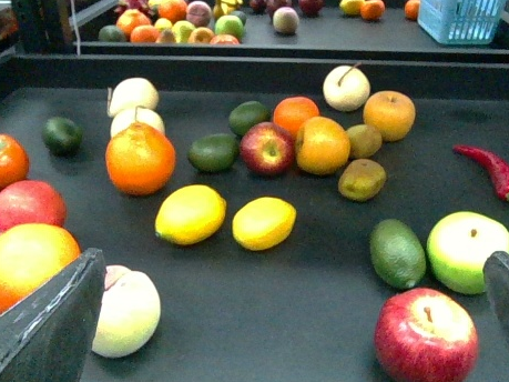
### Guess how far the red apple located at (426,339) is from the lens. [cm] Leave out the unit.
34.9

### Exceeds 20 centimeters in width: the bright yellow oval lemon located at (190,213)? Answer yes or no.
no

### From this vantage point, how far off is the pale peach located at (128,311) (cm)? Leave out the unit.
39.0

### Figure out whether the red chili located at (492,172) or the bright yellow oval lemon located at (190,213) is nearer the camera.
bright yellow oval lemon

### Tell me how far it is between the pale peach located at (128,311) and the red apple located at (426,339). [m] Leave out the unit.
0.252

